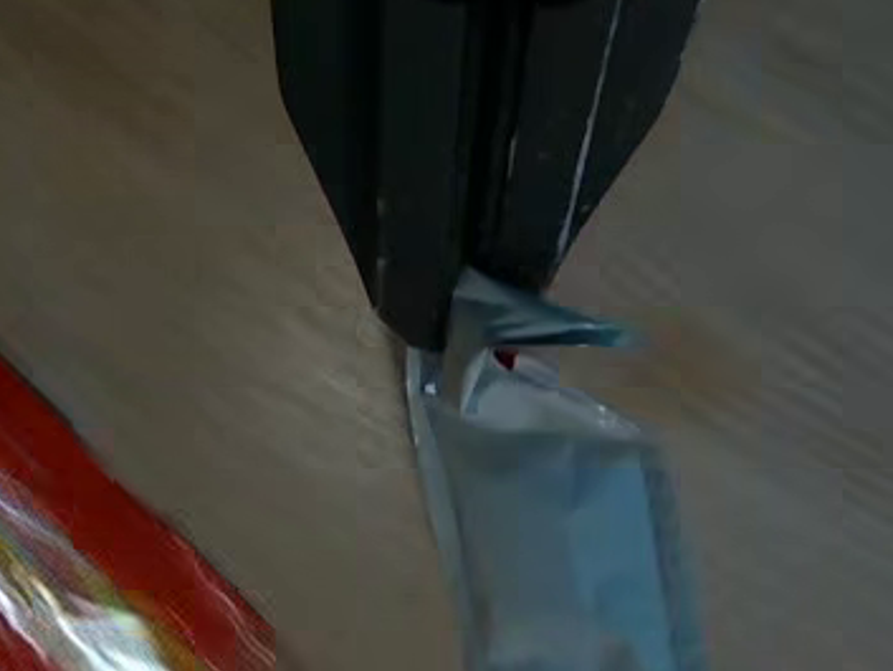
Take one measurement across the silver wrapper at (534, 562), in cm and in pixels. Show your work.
Real span: about 3.2 cm
Edge pixels: (452, 582), (679, 529)
Apparent span = sqrt((679 - 452)^2 + (582 - 529)^2) = 233 px
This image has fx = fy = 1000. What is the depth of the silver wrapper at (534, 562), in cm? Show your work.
Depth = focal length * real span / apparent span = 1000 * 3.2 / 233 = 13.7 cm
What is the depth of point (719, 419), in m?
0.134
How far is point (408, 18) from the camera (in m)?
0.066
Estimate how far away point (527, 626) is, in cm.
13.9
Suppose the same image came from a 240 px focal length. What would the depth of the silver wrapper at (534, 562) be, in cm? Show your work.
Depth = focal length * real span / apparent span = 240 * 3.2 / 233 = 3.3 cm
